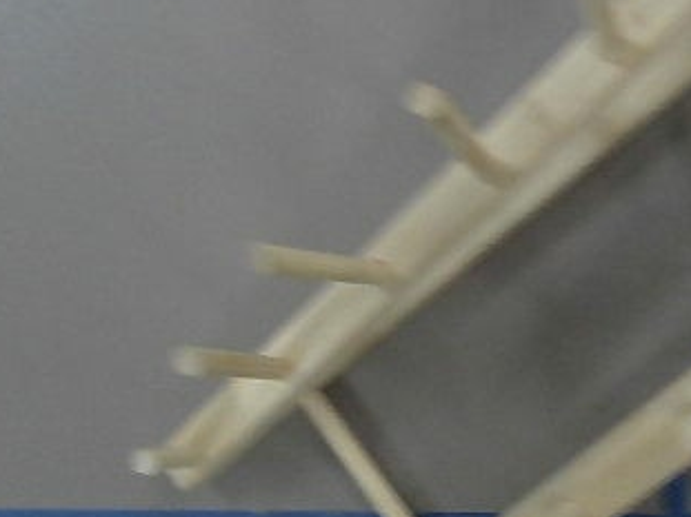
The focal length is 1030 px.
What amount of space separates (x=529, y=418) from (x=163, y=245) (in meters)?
0.175

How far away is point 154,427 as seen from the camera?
452mm

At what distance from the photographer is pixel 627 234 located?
39.6 centimetres

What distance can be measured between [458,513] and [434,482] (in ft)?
0.050

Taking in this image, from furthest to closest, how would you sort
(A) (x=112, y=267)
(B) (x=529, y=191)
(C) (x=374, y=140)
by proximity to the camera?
(A) (x=112, y=267) > (C) (x=374, y=140) > (B) (x=529, y=191)

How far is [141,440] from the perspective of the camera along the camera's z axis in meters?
0.453

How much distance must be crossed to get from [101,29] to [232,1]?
64 millimetres

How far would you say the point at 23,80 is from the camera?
487 millimetres

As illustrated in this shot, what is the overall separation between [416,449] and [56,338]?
17.1 cm

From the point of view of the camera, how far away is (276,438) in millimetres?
435

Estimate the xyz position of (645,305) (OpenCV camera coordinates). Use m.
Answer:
(0.116, 0.018, 0.392)

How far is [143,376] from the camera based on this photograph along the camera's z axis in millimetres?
456

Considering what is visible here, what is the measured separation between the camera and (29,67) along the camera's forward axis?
0.487 meters

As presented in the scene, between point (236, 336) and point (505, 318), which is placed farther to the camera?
point (236, 336)

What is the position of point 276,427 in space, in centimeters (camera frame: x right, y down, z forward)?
(-2.8, 7.0, 43.5)

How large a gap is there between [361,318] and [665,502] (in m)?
0.135

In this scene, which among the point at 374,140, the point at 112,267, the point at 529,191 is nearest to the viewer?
the point at 529,191

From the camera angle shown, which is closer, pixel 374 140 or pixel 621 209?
pixel 621 209

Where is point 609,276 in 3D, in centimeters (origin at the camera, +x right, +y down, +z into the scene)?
(10.3, 0.7, 39.7)

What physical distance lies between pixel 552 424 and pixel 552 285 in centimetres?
5.5

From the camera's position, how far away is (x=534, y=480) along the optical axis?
400 millimetres

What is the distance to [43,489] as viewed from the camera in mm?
465

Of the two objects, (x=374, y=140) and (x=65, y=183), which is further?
(x=65, y=183)
